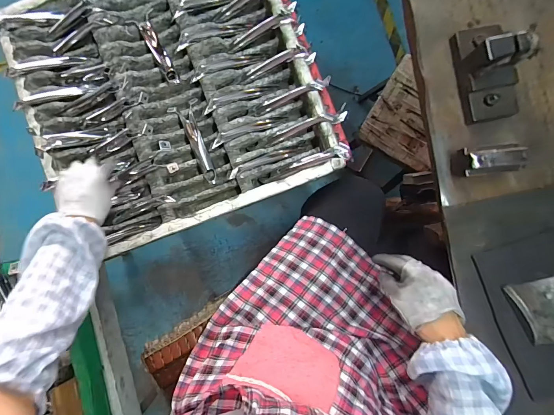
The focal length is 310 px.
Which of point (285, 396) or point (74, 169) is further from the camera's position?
point (74, 169)

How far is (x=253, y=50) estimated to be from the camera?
63.1cm

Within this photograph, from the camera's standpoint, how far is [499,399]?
1.251 feet

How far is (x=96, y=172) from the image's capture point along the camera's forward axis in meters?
0.480

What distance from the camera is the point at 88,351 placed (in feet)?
1.778

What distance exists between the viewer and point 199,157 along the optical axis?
1.982 ft

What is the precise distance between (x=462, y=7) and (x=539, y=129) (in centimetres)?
21.1

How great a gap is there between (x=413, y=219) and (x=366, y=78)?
2.287ft

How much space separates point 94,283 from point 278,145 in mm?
407

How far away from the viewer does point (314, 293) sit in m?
0.508

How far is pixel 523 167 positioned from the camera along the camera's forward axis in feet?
1.593

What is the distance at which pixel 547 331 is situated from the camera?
449mm

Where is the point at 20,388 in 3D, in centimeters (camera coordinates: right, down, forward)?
(-27.2, 19.2, 30.6)

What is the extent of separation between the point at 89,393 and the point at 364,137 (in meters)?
0.838

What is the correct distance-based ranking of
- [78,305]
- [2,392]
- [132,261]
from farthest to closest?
[132,261] > [78,305] > [2,392]

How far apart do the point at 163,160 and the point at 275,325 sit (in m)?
0.383

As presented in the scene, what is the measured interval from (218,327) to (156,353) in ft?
0.565

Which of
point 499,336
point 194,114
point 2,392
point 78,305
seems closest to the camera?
point 2,392

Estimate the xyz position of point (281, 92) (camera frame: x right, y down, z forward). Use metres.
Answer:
(0.006, -0.225, 0.618)

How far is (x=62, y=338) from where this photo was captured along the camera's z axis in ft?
1.250

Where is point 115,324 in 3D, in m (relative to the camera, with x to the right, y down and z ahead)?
(-0.370, 0.265, 0.678)

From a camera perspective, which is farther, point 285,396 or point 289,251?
point 289,251

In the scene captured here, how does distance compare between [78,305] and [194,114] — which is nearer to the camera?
[78,305]
